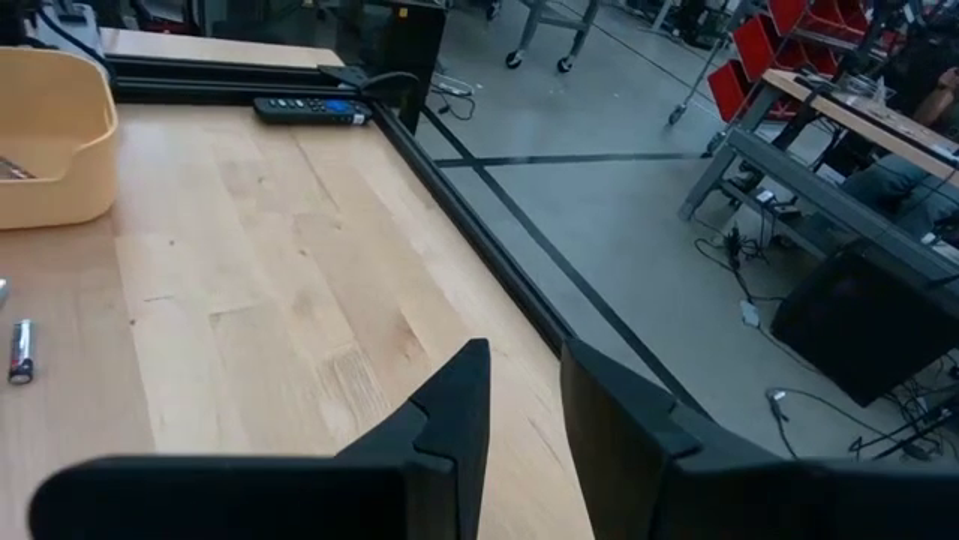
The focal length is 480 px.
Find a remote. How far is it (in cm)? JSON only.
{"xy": [315, 111], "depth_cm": 57.5}
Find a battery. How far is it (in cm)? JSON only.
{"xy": [21, 344], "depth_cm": 29.2}
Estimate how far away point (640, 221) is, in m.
2.530
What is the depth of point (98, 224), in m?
0.380
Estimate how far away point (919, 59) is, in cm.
219.6
